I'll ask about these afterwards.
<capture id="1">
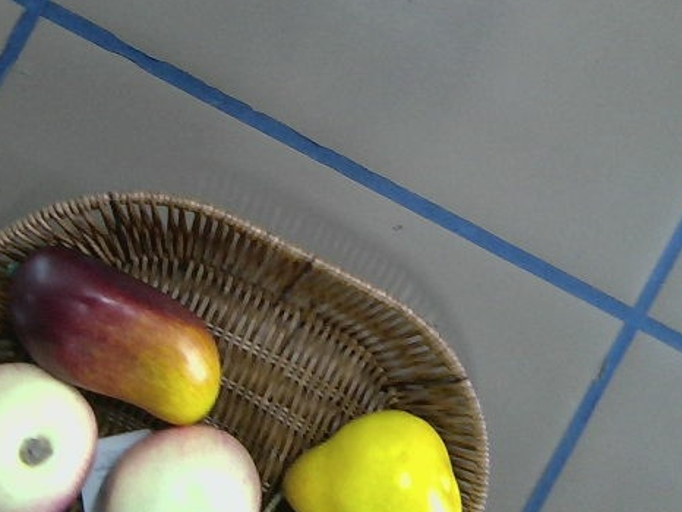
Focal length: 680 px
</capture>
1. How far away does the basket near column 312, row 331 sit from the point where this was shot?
15.3 in
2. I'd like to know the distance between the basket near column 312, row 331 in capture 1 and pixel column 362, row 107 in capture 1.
5.2 in
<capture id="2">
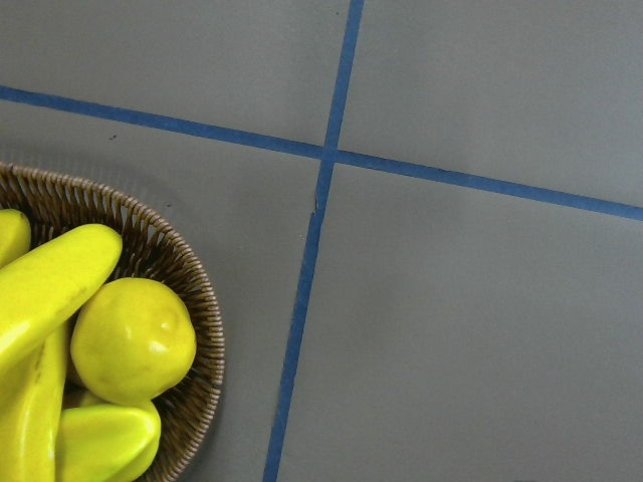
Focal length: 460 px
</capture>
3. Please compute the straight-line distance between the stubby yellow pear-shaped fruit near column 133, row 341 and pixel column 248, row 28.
9.4 in
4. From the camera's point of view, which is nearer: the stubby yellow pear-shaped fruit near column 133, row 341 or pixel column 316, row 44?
the stubby yellow pear-shaped fruit near column 133, row 341
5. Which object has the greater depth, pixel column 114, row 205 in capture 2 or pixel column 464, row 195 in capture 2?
pixel column 464, row 195 in capture 2
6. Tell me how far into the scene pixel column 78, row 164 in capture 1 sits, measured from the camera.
14.7 in
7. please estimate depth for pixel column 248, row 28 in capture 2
13.8 in
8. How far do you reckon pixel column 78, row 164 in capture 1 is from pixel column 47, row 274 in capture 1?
3.1 in
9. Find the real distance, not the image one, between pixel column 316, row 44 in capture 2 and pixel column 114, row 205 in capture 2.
7.4 in
